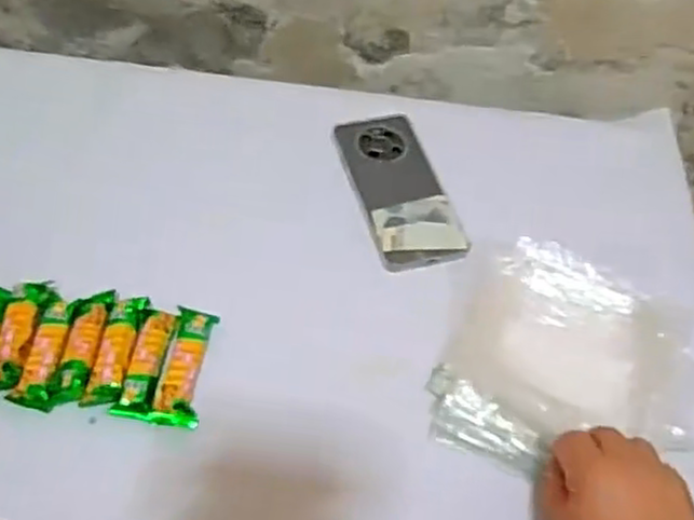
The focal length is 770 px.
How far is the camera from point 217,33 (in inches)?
34.91

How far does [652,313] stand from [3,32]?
787 millimetres

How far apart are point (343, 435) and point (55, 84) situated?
1.458ft

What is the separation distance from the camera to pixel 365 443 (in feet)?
1.763

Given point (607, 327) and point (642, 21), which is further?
point (642, 21)

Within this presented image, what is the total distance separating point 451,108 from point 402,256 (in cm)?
19.6

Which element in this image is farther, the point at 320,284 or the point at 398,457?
the point at 320,284

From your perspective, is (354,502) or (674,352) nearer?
(354,502)

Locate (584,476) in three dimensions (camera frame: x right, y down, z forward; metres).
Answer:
(0.139, 0.127, 0.457)

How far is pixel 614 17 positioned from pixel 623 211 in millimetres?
256

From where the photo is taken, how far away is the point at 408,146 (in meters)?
0.682

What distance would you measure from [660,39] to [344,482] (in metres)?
0.597

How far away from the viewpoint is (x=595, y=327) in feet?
1.922

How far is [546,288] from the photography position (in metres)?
0.603

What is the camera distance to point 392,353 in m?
0.578

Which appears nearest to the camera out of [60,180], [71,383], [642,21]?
[71,383]

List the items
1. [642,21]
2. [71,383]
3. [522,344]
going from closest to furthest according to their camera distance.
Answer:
1. [71,383]
2. [522,344]
3. [642,21]

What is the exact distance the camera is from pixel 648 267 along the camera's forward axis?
0.641 meters

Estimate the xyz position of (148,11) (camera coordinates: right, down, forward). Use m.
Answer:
(-0.223, -0.279, 0.854)

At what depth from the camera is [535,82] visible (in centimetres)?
88.4

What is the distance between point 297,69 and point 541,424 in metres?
0.542

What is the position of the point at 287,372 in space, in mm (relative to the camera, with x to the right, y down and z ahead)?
(-44, 83, 564)

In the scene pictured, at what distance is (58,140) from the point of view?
0.697 meters
